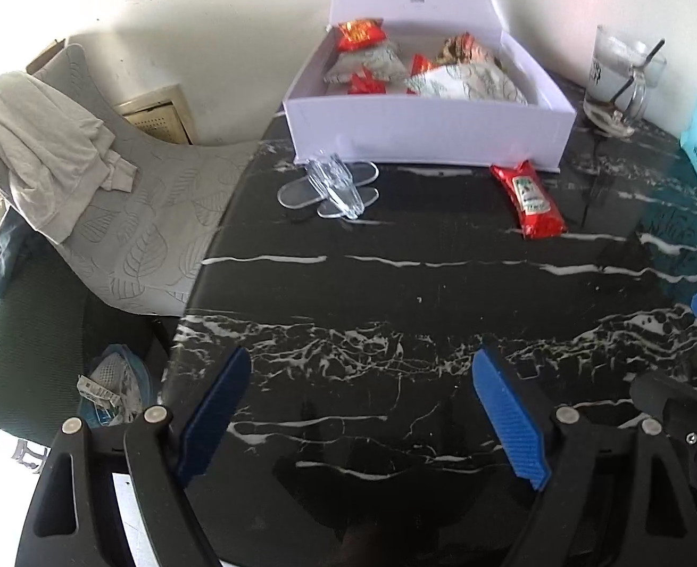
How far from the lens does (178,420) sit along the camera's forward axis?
0.234ft

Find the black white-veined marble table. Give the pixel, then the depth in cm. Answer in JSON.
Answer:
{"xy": [374, 296], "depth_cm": 18.8}

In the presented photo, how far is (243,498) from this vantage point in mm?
136

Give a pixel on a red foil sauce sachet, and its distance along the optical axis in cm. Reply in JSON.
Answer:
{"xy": [529, 200], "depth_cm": 20.0}

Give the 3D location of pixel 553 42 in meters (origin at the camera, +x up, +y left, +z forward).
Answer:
(0.322, -0.277, 0.286)

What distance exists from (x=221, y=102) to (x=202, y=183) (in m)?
0.23

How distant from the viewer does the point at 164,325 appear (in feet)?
3.02

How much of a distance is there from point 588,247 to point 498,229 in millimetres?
71

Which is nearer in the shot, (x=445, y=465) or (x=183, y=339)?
(x=445, y=465)

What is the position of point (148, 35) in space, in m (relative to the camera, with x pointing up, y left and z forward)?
(0.603, 0.523, 0.527)

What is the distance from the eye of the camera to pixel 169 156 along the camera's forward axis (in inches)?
29.23

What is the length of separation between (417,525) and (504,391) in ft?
0.30

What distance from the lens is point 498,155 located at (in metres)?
0.22

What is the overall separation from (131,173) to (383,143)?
29.01 inches

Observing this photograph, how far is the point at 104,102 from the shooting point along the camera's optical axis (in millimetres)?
581

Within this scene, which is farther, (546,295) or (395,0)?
(395,0)

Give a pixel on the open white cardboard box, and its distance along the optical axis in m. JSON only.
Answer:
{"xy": [426, 132], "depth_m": 0.216}

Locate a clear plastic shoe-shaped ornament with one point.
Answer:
(334, 184)

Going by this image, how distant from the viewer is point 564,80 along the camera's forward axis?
12.37 inches

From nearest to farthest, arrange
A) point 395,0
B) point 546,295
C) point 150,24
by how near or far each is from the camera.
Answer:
point 546,295
point 395,0
point 150,24

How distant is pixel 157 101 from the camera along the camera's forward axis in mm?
698
